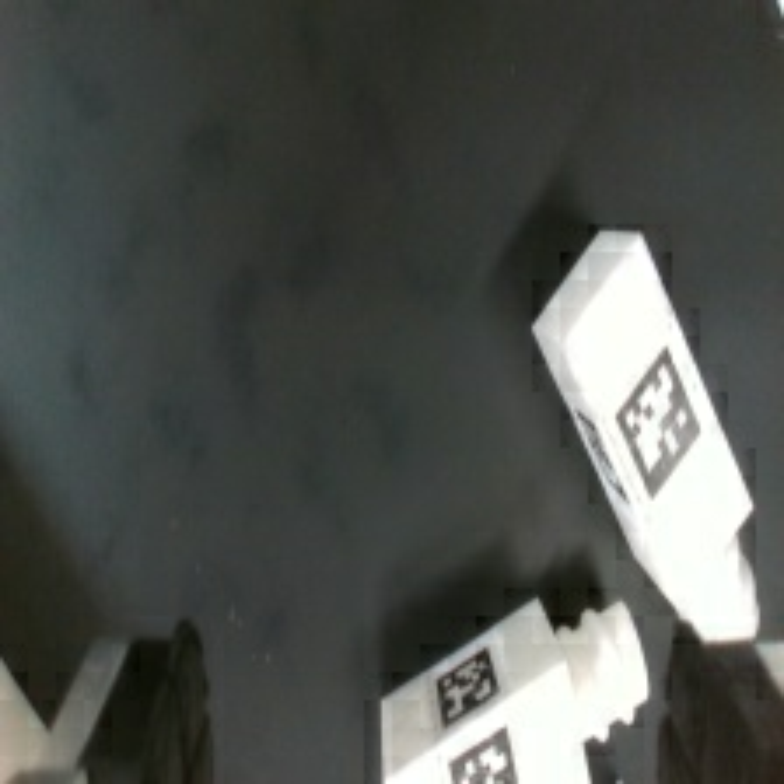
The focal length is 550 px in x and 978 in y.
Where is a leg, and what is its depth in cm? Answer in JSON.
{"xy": [519, 687], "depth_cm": 17.9}
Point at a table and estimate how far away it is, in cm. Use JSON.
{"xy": [246, 316], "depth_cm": 19.2}
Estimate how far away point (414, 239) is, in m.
0.192
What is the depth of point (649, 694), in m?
0.213
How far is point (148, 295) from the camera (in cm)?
18.9
